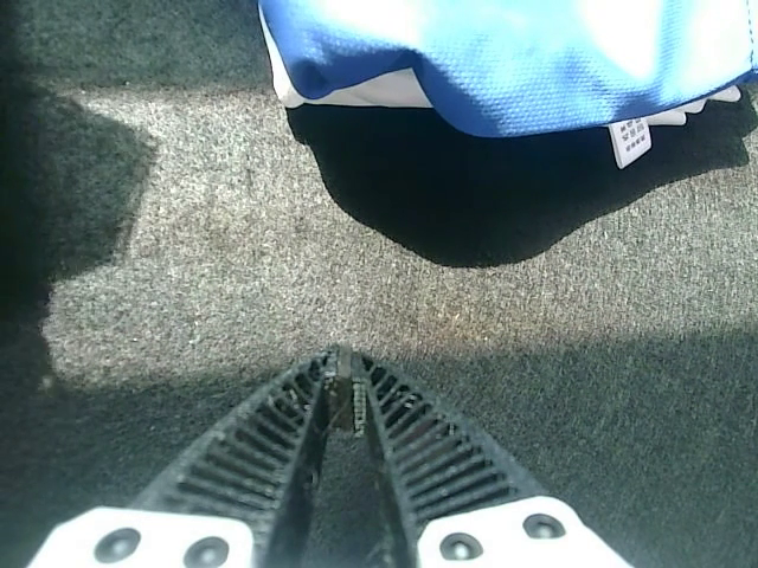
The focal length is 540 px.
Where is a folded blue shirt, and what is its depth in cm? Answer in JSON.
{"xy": [498, 60], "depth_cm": 13.4}
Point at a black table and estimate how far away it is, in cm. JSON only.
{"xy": [179, 213], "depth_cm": 16.1}
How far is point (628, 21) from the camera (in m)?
0.156
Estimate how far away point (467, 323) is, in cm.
17.1
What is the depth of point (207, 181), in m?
0.165
